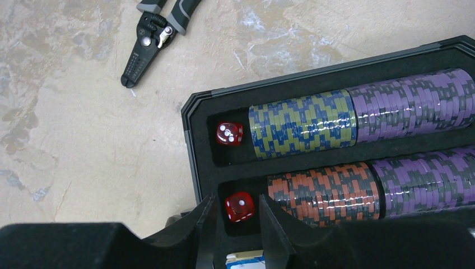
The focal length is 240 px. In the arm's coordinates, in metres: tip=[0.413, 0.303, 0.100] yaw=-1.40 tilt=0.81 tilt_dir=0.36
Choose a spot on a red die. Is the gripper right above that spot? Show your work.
Red die: pixel (238, 204)
Where the gripper would land: (249, 186)
Error right in the image ≈ -0.008 m
Error up in the image ≈ -0.013 m
Image right, in the arm's axes = (cos(yaw), sin(yaw)) = (cos(-1.40), sin(-1.40)) = (0.170, -0.985)
Image up, in the arm's axes = (-sin(yaw), cos(yaw)) = (0.985, 0.170)
Move = error right × image right + error up × image up = -0.008 × (0.170, -0.985) + (-0.013) × (0.985, 0.170) = (-0.014, 0.006) m
New position = tip + move = (0.413, 0.303) + (-0.014, 0.006) = (0.399, 0.309) m
Distance to move = √((-0.014)² + 0.006²) = 0.015 m
Lined up (within 0.02 m)? 0.015 < 0.02, so yes
